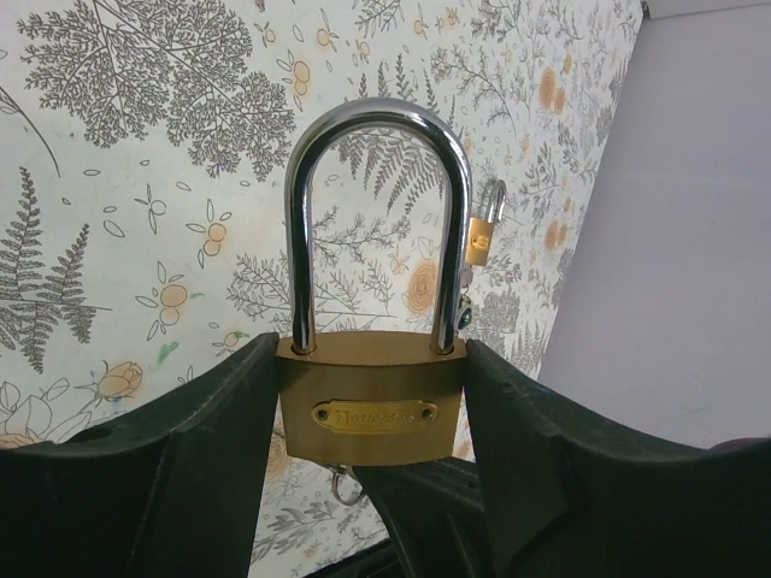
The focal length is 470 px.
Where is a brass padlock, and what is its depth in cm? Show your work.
Location: (370, 397)
Endpoints: (289, 279), (459, 285)
Apparent span = sqrt((459 - 289)^2 + (285 - 279)^2) = 170 px
Real span: about 4.7 cm
Distance from the camera = focal length * real span / apparent span = 470 * 4.7 / 170 = 13.0 cm
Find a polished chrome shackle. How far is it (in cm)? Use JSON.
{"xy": [365, 113], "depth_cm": 10.8}
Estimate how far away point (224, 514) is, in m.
0.098
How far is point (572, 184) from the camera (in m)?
0.609
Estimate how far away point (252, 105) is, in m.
0.229
